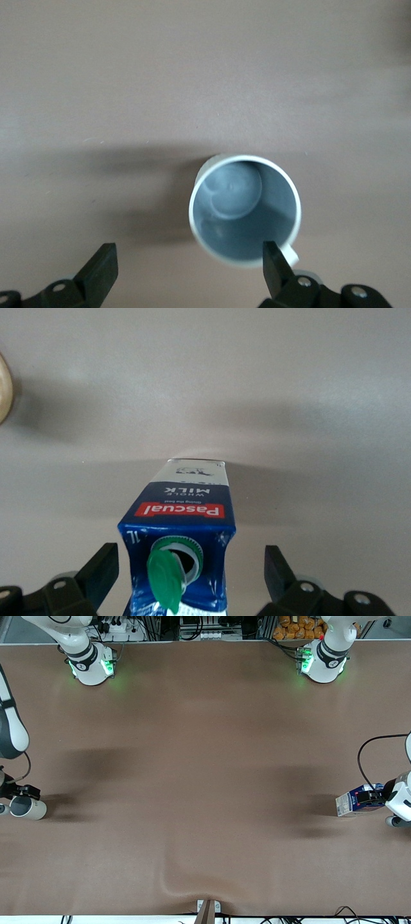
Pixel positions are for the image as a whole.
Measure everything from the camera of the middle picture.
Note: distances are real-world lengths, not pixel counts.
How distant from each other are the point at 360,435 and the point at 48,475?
410mm

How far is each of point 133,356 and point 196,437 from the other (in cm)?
12.3

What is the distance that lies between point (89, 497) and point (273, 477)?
24.7 centimetres

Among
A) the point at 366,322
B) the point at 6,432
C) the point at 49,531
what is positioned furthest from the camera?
the point at 49,531

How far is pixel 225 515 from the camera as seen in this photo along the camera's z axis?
0.155 meters

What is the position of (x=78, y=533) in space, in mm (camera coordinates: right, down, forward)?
(-182, 97, 348)

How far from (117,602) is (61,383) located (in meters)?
0.319

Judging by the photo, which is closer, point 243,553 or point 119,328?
point 119,328

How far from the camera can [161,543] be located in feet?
0.450

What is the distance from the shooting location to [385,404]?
0.306 meters

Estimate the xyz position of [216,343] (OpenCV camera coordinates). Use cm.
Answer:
(1.1, -14.4, 29.2)

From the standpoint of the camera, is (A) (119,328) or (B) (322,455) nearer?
(A) (119,328)

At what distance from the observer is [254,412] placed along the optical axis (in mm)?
309

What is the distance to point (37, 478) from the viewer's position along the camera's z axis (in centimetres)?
33.1

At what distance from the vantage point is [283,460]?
1.058 feet

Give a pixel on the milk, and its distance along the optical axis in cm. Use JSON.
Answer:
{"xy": [182, 532], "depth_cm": 14.0}

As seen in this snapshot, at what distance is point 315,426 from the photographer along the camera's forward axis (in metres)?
0.313

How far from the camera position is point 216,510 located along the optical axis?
0.531 feet
